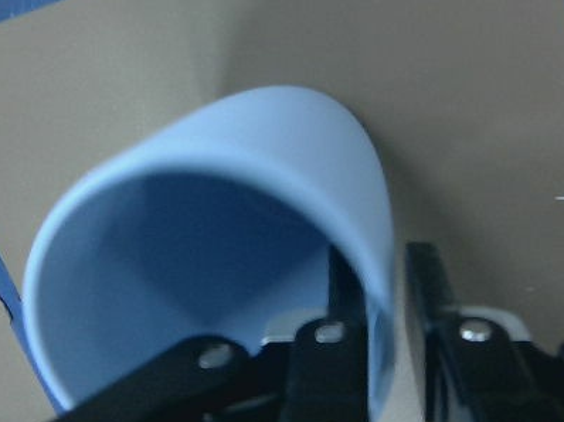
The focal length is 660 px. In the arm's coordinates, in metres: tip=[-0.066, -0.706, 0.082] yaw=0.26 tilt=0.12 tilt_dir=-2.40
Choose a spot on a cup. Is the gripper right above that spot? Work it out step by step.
Cup: at (204, 230)
Spot straight below the gripper: (385, 283)
Gap right in the picture ≈ -0.062 m
Gap up in the picture ≈ -0.010 m, after correcting for the viewing angle (in raw pixels, the point is above the landing spot)
Picture right, in the arm's axes = (cos(yaw), sin(yaw)) = (cos(0.26), sin(0.26)) = (0.966, 0.257)
Picture up, in the arm's axes = (-sin(yaw), cos(yaw)) = (-0.257, 0.966)
Move = gap right * picture right + gap up * picture up = -0.062 * (0.966, 0.257) + (-0.010) * (-0.257, 0.966) = (-0.057, -0.026) m
Goal = tip + move = (-0.066, -0.706) + (-0.057, -0.026) = (-0.123, -0.732) m
Length of the move = sqrt((-0.057)^2 + (-0.026)^2) = 0.063 m
Lined up (within 0.02 m)? 0.063 >= 0.02, so no
